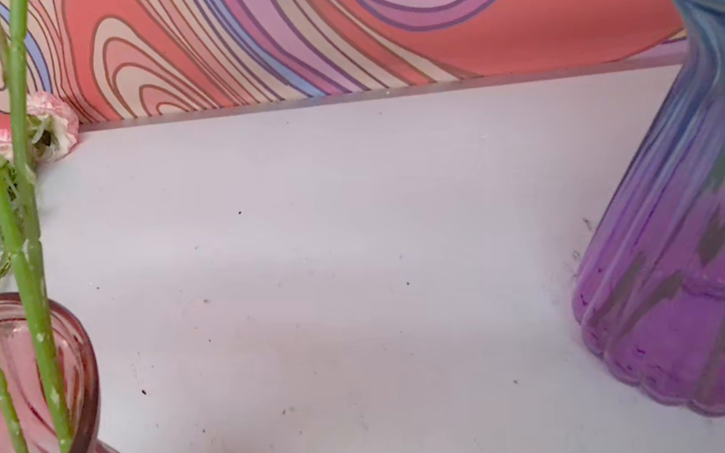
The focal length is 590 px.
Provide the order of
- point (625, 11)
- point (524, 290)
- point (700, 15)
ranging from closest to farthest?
point (700, 15) → point (524, 290) → point (625, 11)

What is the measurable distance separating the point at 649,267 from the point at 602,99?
23.1cm

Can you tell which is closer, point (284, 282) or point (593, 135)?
point (284, 282)

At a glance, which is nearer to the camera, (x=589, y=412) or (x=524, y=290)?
(x=589, y=412)

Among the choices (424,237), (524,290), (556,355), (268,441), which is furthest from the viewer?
(424,237)

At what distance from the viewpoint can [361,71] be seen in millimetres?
613

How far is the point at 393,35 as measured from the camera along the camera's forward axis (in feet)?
1.934

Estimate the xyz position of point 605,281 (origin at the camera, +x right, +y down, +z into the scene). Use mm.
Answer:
(114, 27, 375)

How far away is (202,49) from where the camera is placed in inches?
23.51

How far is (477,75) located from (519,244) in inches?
8.05

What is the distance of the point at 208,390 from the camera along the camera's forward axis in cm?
39.8

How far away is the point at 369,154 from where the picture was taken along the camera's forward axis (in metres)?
0.539

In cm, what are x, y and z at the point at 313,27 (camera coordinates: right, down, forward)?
(-5.0, -17.6, 58.4)

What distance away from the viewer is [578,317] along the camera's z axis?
413 millimetres

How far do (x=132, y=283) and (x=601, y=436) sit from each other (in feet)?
1.051

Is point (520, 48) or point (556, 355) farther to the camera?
point (520, 48)

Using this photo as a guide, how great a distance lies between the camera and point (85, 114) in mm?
652

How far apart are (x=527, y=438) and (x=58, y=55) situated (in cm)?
55.4

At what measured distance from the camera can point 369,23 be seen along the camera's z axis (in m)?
0.581

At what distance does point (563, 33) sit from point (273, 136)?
24.7 centimetres

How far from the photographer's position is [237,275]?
0.463 m

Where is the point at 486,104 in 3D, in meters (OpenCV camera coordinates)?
(0.091, -0.095, 0.564)

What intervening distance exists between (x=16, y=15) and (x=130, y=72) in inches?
20.49
